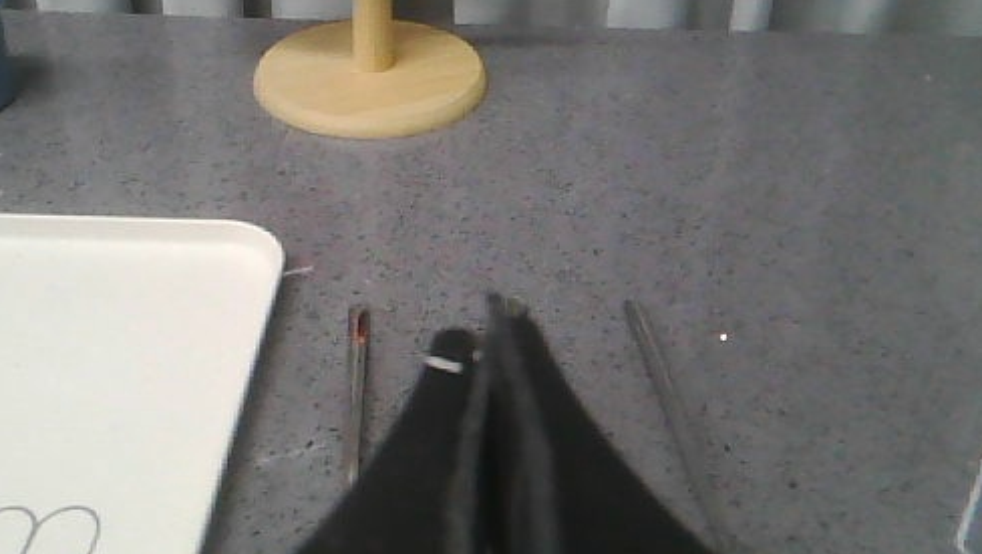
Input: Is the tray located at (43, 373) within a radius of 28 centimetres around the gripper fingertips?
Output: no
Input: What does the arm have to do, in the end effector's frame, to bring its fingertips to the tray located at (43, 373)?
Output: 18.1 centimetres left, 16.7 centimetres down and 25.0 centimetres forward
